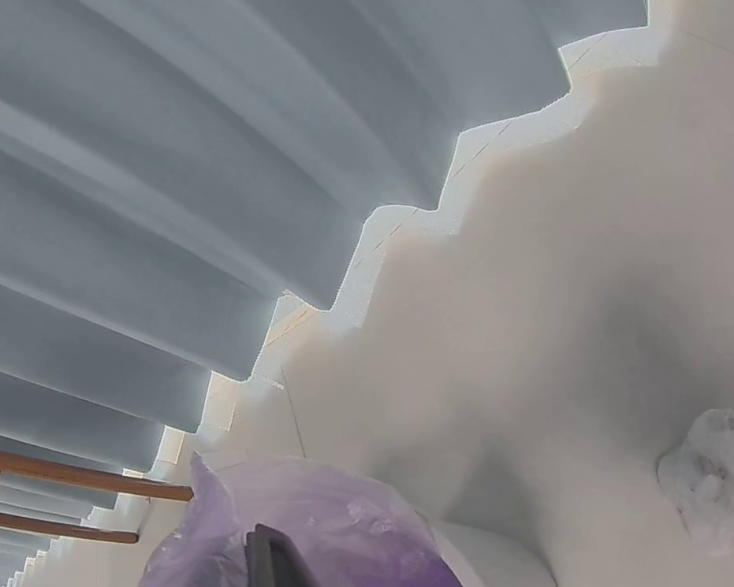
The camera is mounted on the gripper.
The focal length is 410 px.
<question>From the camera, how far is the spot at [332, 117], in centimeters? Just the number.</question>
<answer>45.1</answer>
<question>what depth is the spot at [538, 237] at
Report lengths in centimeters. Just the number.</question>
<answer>47.7</answer>
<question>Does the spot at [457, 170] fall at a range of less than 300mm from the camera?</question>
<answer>no</answer>
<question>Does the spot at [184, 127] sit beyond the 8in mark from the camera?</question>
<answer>yes</answer>
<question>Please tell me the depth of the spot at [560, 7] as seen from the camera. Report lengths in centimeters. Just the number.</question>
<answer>43.4</answer>
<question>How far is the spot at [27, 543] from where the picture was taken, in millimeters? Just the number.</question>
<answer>887</answer>
